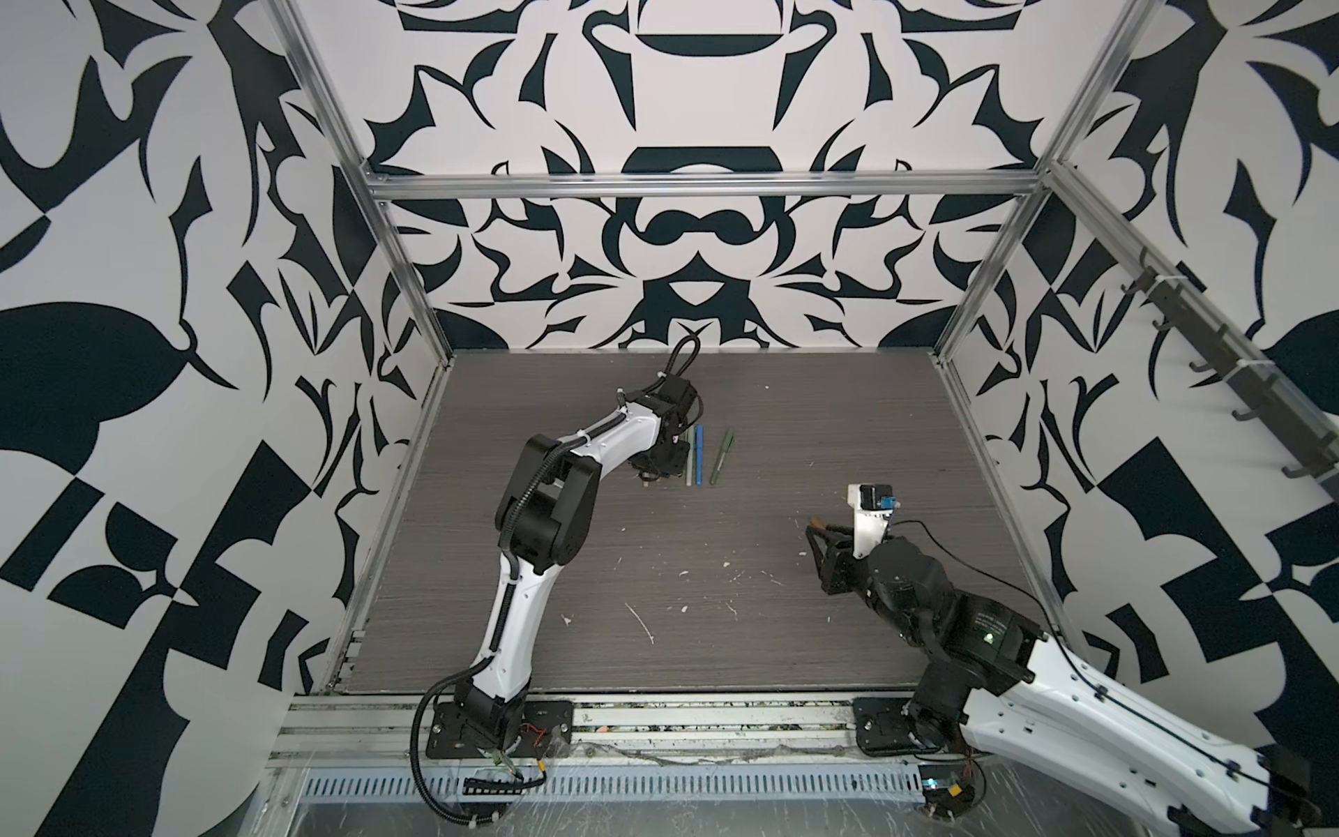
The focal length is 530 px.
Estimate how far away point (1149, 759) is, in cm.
46.1
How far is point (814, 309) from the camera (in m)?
1.22
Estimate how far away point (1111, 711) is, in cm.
47.4
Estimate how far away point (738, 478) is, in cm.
102.6
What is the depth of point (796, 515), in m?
0.97
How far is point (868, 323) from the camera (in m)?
1.24
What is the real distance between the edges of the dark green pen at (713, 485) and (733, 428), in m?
0.13
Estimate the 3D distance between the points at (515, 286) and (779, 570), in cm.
79.9
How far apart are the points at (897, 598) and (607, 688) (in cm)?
46.8
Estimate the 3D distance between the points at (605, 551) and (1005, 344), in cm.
89.3
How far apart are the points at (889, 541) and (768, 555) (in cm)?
37.4
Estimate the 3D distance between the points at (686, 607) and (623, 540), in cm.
16.4
